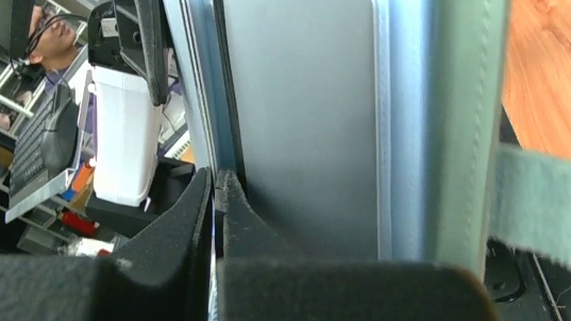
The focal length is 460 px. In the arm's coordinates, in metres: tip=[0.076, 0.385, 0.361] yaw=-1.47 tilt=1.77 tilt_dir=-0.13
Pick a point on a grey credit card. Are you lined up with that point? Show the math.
Grey credit card: pixel (302, 114)
Where the gripper would land, going straight down: below the image
Error right in the image ≈ 0.040 m
Error up in the image ≈ -0.012 m, after correcting for the viewing angle (in raw pixels, the point is above the landing spot)
Image right, in the arm's axes = (cos(yaw), sin(yaw)) = (cos(-1.47), sin(-1.47)) = (0.101, -0.995)
Image up, in the arm's axes = (-sin(yaw), cos(yaw)) = (0.995, 0.101)
Move = error right · image right + error up · image up = 0.040 · (0.101, -0.995) + (-0.012) · (0.995, 0.101) = (-0.008, -0.041) m
New position = tip + move = (0.076, 0.385) + (-0.008, -0.041) = (0.068, 0.344) m
Length of the move = √((-0.008)² + (-0.041)²) = 0.042 m
Lined up (within 0.02 m)? 0.042 ≥ 0.02, so no
